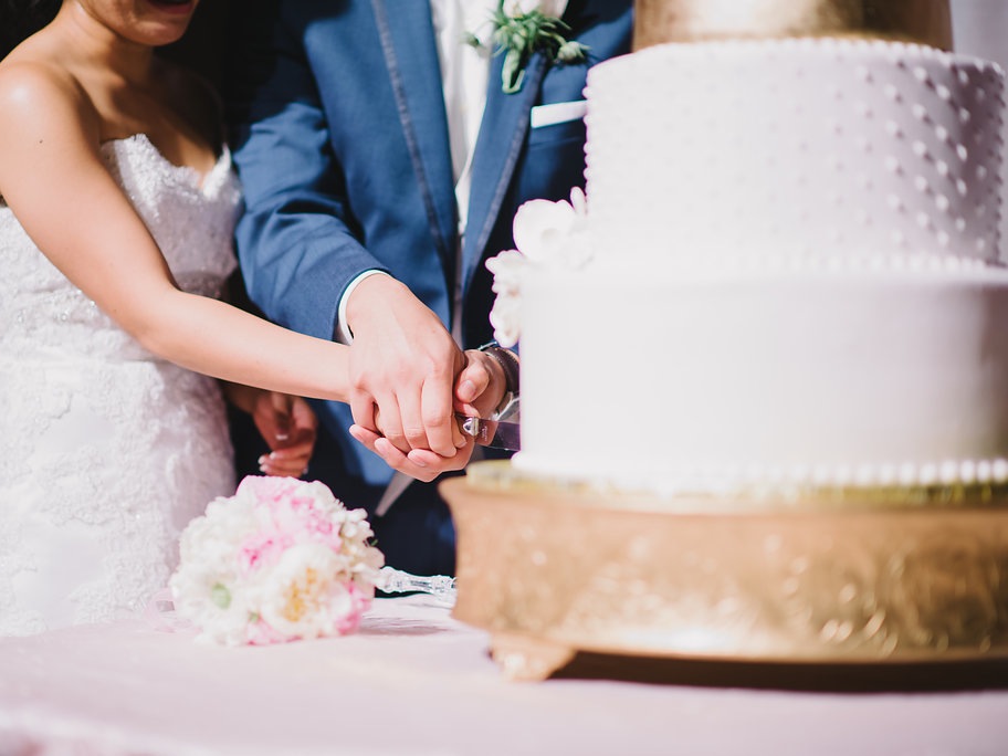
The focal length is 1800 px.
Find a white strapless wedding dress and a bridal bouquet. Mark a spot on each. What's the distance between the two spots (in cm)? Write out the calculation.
White strapless wedding dress: pixel (81, 429), depth ≈ 187.9 cm
Bridal bouquet: pixel (275, 566), depth ≈ 142.5 cm
Difference in the image plane ≈ 26.3 cm
Depth difference = 187.9 - 142.5 = 45.4 cm
Straight-line distance = √(difference in the image plane² + depth difference²) = √(26.3² + 45.4²) = 52.5 cm
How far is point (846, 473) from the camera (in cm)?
124.6
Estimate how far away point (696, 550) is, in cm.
122.3
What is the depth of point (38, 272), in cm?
188.7
